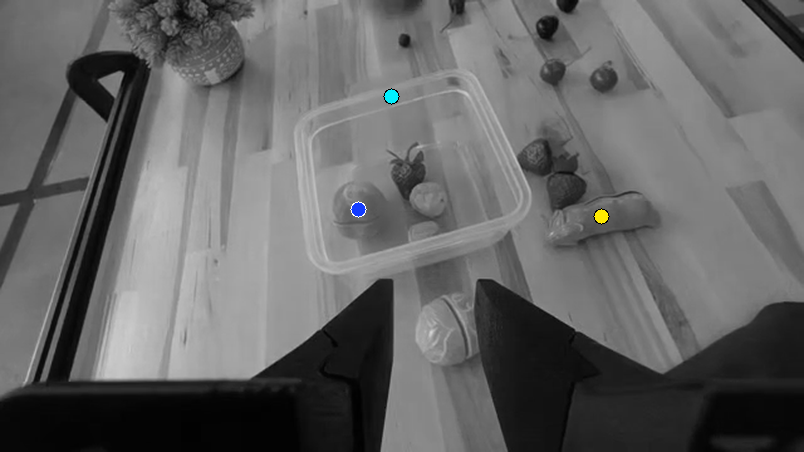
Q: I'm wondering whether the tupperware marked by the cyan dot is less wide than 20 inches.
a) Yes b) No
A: a) Yes
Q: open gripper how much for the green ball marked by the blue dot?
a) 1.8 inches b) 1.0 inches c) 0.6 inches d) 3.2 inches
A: a) 1.8 inches
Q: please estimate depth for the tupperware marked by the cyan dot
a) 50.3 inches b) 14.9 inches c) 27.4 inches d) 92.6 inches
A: b) 14.9 inches
